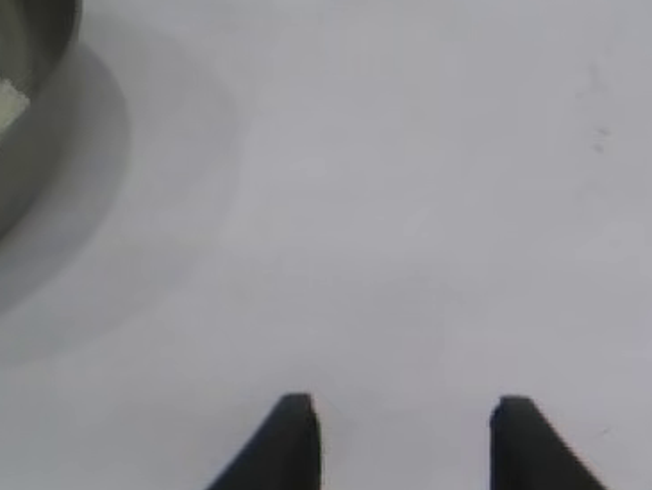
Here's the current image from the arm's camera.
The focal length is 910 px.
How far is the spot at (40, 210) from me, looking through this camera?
approx. 17 inches
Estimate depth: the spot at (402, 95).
approx. 18 inches
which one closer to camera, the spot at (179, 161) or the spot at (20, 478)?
the spot at (20, 478)
